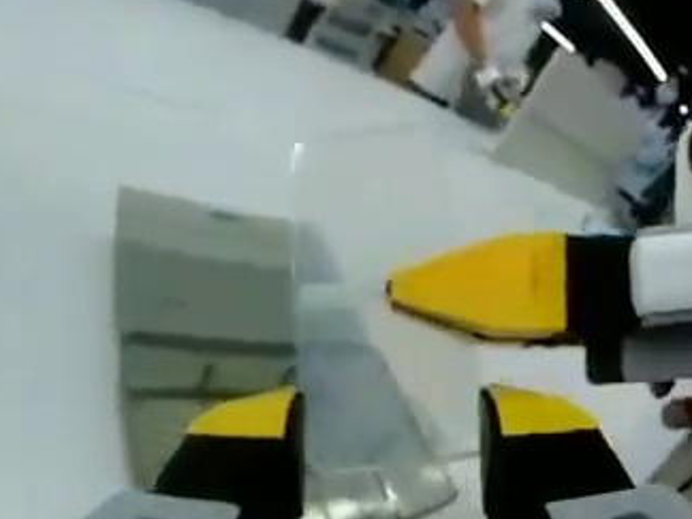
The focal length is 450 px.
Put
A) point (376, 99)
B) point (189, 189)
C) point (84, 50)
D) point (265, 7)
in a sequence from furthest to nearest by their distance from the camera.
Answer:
point (265, 7), point (376, 99), point (84, 50), point (189, 189)

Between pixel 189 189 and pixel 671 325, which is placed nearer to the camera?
pixel 671 325

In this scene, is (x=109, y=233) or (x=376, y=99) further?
(x=376, y=99)

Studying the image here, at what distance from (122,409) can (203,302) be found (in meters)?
0.09

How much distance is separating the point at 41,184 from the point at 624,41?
5423 millimetres

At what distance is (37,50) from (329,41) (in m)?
2.74

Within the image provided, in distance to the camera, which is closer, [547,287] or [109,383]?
[547,287]

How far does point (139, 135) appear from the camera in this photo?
422mm

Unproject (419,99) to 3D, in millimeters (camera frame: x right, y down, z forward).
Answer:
(229, -500, 1351)

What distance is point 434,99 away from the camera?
1.47 metres

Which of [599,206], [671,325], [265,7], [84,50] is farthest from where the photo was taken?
[265,7]

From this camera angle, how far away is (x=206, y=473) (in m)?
0.08

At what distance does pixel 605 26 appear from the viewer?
3.90m

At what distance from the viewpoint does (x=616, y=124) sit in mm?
1291

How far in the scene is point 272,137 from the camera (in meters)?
0.58

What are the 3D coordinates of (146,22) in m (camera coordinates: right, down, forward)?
(-0.368, -0.406, 0.676)

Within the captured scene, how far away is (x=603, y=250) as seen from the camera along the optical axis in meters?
0.10

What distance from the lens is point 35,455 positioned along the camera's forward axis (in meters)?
0.17

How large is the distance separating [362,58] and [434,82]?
5.872ft

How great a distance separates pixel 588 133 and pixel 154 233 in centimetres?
137.0

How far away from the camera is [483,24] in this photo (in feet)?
4.35

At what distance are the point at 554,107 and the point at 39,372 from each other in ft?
4.20

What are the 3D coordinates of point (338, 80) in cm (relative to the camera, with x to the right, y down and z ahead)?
(-2.1, -41.4, 100.0)
